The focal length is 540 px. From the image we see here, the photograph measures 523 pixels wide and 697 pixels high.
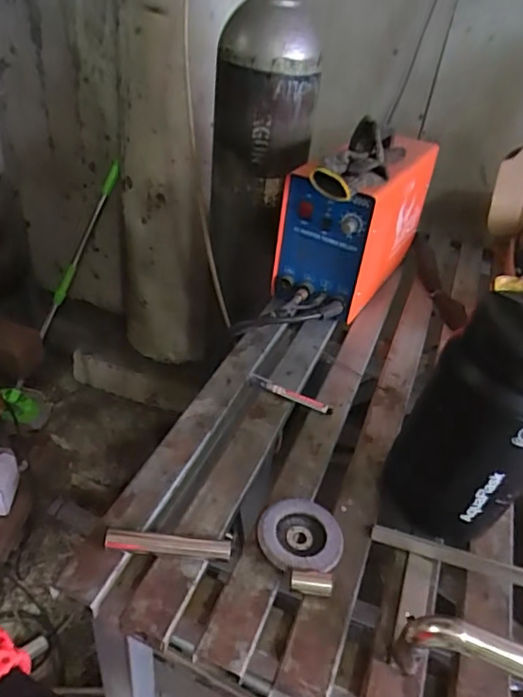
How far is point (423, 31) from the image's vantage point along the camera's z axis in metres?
1.213

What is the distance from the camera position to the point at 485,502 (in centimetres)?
54.8

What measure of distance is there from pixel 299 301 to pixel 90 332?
3.803 feet

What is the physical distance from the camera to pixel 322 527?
0.592 meters

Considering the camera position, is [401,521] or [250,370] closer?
[401,521]

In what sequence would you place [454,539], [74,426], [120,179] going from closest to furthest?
[454,539] < [120,179] < [74,426]

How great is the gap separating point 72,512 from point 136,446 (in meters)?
0.378

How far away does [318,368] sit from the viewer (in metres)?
0.920

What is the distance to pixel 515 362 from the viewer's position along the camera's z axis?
46.6cm

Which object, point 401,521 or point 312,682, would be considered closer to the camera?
point 312,682

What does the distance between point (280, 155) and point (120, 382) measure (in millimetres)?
1010

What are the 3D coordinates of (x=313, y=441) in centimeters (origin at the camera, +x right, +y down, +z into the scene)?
(6.8, 12.0, 70.4)

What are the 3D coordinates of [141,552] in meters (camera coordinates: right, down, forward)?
(-0.121, 0.205, 0.547)

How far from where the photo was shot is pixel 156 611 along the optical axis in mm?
511

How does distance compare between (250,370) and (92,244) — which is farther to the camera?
(92,244)

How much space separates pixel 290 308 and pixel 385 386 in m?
0.193

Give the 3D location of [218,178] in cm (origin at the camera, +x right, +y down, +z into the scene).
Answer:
(-8.6, -34.0, 108.6)

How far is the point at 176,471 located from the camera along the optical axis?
63.4cm

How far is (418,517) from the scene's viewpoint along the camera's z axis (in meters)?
0.615

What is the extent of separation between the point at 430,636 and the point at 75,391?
1543 mm

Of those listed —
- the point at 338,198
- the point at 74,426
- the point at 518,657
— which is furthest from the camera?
the point at 74,426

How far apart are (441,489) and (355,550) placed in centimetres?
11.3

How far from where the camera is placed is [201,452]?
674 mm
